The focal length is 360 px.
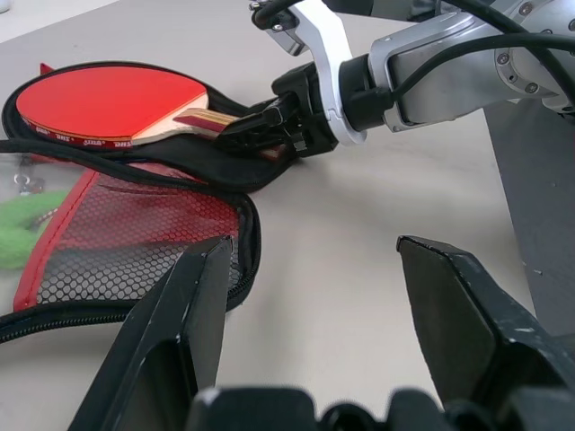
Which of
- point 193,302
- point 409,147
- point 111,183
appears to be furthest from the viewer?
point 409,147

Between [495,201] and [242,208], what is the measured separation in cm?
20.0

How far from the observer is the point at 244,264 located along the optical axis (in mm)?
211

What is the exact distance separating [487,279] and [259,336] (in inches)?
5.66

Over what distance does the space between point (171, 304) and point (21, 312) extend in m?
0.134

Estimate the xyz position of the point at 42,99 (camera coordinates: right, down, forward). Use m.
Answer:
(-0.194, -0.095, 0.274)

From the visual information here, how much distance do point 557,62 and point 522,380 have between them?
0.181 meters

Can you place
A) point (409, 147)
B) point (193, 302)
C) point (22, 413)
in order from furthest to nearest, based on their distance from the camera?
point (409, 147) > point (22, 413) > point (193, 302)

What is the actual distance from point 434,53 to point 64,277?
23.1 centimetres

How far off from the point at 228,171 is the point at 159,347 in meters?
0.214

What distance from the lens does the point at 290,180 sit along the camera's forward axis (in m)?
0.293

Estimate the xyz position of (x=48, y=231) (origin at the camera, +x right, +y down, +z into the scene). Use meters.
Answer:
(-0.131, 0.006, 0.191)

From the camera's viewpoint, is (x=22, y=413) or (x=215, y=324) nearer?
(x=215, y=324)

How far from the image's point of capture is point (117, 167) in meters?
0.232

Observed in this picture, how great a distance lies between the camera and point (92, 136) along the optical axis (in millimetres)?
252

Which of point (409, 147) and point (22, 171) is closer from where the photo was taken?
point (22, 171)

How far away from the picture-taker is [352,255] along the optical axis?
0.238 m

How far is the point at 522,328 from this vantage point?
61 mm

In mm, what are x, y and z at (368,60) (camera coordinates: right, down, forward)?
(51, -100, 222)

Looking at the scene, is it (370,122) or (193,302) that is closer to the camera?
(193,302)

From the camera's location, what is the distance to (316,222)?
0.258 metres

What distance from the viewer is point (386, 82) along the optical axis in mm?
217

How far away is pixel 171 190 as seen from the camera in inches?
9.44
